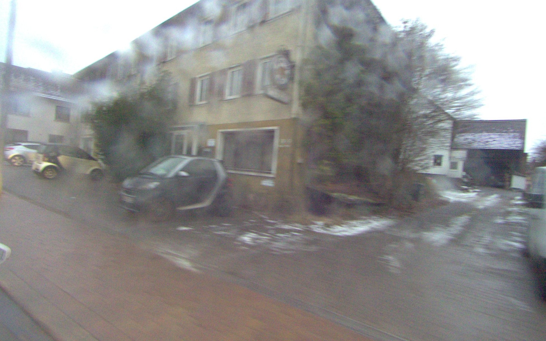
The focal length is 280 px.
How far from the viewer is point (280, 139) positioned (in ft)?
29.9

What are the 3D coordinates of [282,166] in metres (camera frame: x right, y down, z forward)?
(0.27, -0.37, 9.01)

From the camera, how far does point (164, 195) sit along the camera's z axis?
6.35 meters

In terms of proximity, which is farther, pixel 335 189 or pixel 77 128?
pixel 77 128

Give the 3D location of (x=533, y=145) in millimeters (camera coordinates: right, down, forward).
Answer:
(19186, -2350, 20785)

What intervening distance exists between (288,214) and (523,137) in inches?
1793

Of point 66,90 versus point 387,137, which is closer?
point 387,137

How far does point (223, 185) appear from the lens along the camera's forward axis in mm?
7573

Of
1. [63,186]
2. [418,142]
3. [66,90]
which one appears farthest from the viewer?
[66,90]

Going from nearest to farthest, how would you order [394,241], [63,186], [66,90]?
1. [394,241]
2. [63,186]
3. [66,90]

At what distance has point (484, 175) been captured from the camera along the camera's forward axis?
46.0 metres

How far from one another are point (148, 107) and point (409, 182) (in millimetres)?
12066

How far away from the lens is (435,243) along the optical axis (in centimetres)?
688

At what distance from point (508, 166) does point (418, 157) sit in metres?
45.6

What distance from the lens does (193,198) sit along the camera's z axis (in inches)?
269

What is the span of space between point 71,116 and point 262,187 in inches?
1134

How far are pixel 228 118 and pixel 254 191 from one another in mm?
3139

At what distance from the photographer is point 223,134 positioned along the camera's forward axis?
37.0 feet

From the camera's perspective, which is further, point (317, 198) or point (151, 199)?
point (317, 198)

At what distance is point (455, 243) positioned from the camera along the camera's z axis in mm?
7121

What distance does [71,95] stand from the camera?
96.5 ft

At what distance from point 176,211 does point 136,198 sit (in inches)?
35.6

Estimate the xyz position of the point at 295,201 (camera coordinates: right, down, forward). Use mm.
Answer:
(653, 715, 8732)
